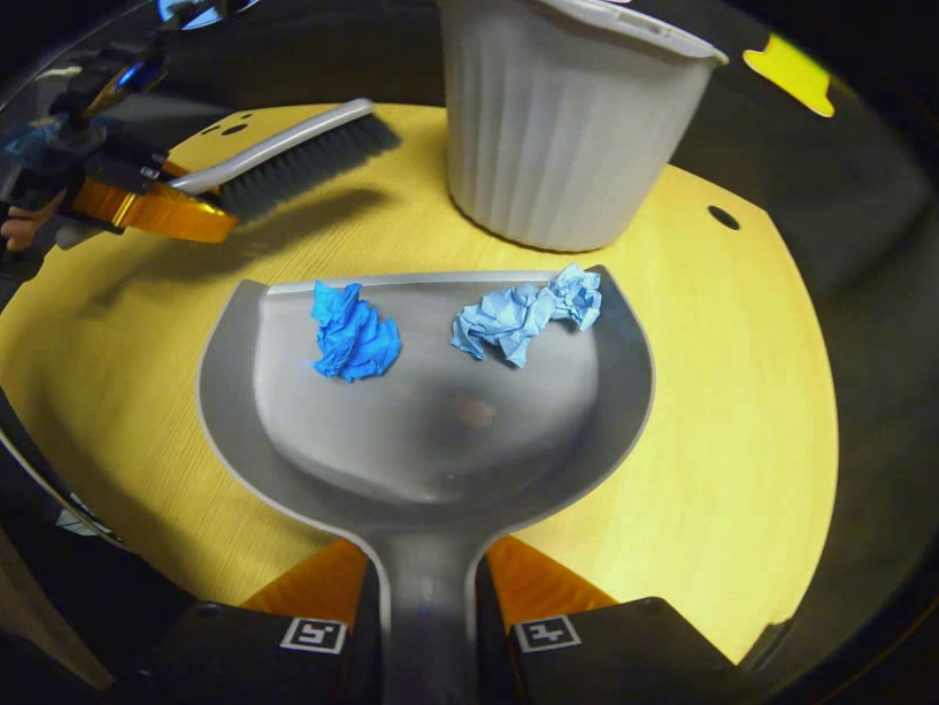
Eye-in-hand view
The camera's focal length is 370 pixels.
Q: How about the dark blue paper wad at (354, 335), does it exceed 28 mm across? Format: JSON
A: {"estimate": true}
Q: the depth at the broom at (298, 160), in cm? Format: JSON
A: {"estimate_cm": 18.9}
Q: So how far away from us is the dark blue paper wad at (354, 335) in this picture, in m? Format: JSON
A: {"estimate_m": 0.187}
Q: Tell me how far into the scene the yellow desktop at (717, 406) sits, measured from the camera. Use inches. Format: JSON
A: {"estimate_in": 7.4}
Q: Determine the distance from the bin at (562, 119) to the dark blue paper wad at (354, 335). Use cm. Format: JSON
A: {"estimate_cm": 17.6}
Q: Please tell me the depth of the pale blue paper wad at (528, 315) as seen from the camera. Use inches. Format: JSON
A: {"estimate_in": 7.2}
